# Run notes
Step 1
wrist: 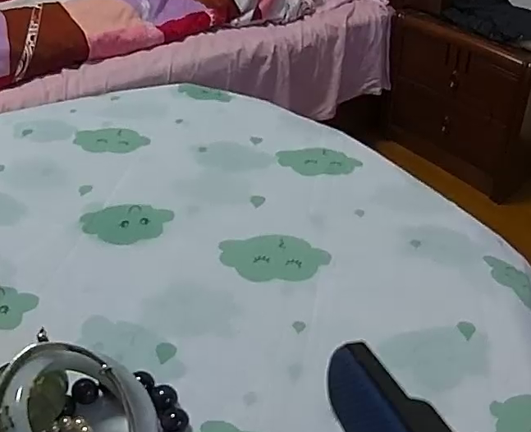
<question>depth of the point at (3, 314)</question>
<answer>The point at (3, 314) sits 0.263 meters from the camera.</answer>
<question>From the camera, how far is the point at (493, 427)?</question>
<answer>The range from the camera to the point at (493, 427) is 0.219 meters.</answer>
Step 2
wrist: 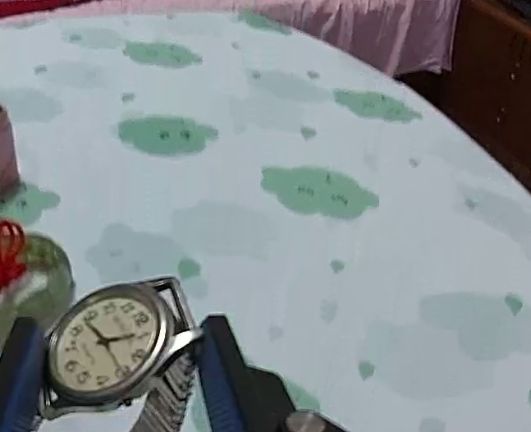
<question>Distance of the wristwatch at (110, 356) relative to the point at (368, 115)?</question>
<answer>The wristwatch at (110, 356) lies at a distance from the point at (368, 115) of about 0.301 meters.</answer>
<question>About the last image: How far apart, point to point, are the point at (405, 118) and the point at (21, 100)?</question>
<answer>The straight-line distance between the point at (405, 118) and the point at (21, 100) is 0.289 meters.</answer>
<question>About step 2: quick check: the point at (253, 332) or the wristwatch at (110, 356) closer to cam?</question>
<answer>Depth-wise, of the point at (253, 332) and the wristwatch at (110, 356), the nearer is the wristwatch at (110, 356).</answer>
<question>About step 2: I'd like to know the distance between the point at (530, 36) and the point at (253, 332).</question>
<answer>distance from the point at (530, 36) to the point at (253, 332) is roughly 1.432 meters</answer>
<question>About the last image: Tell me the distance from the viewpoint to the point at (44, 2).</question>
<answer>The point at (44, 2) has a depth from the camera of 0.847 meters.</answer>
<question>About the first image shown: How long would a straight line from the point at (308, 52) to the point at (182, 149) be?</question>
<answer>From the point at (308, 52) to the point at (182, 149) it is 1.013 meters.</answer>
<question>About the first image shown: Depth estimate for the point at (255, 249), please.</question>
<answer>The scene depth at the point at (255, 249) is 0.329 meters.</answer>
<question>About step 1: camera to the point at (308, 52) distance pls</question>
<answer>The point at (308, 52) sits 1.334 meters from the camera.</answer>
